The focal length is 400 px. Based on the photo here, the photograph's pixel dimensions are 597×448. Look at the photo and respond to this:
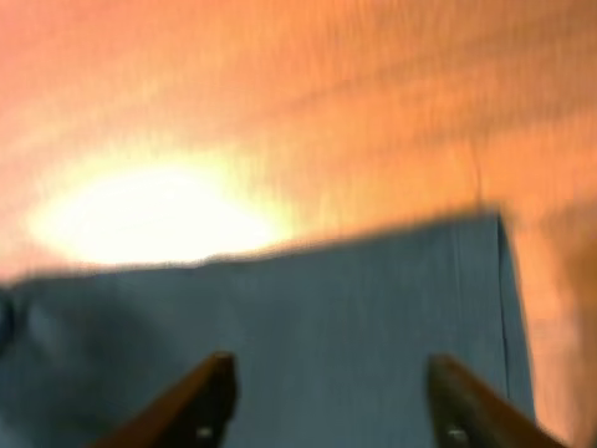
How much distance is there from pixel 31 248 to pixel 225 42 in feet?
0.77

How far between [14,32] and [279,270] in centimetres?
31.8

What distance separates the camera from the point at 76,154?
33.3cm

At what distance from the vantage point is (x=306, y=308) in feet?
0.84

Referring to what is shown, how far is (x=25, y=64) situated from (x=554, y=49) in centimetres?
40.0

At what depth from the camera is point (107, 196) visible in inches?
12.60

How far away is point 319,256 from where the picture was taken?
9.99 inches

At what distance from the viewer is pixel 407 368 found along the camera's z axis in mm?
231

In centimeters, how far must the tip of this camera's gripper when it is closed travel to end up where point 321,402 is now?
17.4

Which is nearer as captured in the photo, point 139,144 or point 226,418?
point 226,418

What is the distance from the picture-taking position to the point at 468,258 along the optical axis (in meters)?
0.22

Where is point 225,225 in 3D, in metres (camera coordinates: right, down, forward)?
(-0.049, 0.001, 0.280)

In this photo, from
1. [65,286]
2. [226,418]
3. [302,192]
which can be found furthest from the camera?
[65,286]

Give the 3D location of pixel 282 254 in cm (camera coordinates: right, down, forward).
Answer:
(-0.9, 2.0, 26.3)

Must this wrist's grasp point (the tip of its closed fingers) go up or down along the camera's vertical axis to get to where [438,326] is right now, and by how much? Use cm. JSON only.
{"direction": "down", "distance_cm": 2.4}

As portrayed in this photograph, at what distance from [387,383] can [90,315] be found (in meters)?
0.23

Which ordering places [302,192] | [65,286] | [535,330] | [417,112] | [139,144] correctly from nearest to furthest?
1. [535,330]
2. [417,112]
3. [302,192]
4. [139,144]
5. [65,286]

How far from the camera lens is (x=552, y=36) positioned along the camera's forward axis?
0.674 ft

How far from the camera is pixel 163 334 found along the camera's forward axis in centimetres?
29.7

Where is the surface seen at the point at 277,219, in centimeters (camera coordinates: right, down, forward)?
(-1.3, -0.3, 26.5)

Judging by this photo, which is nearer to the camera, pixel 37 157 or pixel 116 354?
pixel 116 354

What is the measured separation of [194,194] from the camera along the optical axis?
11.42 inches

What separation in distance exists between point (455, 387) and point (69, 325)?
33.7 cm

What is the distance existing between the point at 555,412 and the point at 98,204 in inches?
13.13

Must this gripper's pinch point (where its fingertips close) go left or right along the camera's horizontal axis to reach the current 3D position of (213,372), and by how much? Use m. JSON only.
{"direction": "left", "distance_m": 0.024}

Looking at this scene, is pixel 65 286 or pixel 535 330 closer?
pixel 535 330

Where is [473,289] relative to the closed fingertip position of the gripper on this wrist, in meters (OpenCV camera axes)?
(0.090, 0.002, 0.124)
